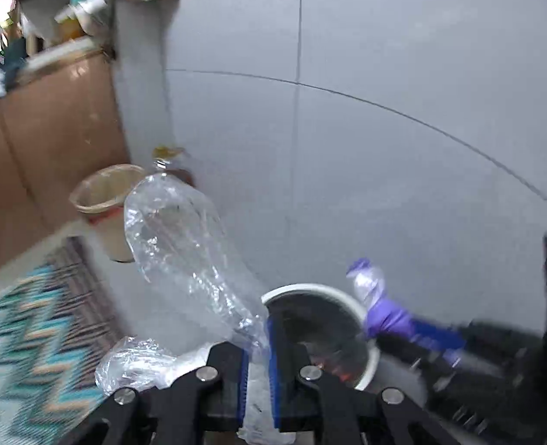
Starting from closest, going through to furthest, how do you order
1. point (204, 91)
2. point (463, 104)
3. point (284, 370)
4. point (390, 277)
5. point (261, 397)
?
point (284, 370), point (261, 397), point (463, 104), point (390, 277), point (204, 91)

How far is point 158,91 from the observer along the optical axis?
2.544ft

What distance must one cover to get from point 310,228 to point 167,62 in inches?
26.80

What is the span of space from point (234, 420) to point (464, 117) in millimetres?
351

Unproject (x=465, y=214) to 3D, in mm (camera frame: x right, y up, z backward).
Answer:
(258, 19, -290)

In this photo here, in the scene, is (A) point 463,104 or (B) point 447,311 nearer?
(A) point 463,104

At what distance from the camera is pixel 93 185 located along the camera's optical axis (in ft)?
2.621

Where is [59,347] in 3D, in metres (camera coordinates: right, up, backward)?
(-0.187, -0.103, -0.157)

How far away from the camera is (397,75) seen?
0.280m

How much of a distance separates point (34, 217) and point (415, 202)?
1.226m

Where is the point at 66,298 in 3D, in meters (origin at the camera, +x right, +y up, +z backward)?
(-0.203, -0.069, -0.195)

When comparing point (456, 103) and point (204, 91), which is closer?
point (456, 103)

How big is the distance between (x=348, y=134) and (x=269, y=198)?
0.287 metres

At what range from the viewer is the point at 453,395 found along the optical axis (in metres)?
0.076

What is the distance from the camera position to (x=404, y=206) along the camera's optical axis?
0.366 metres

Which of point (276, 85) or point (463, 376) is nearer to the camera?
point (463, 376)

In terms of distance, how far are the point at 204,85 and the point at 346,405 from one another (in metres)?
0.712

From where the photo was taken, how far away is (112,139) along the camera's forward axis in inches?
34.90

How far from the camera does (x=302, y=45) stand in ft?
1.180

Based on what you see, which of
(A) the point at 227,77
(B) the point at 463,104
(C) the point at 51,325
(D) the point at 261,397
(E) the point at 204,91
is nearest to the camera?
(D) the point at 261,397

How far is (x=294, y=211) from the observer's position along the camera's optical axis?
0.584m

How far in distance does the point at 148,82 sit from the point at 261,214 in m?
0.595

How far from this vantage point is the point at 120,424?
4.3cm
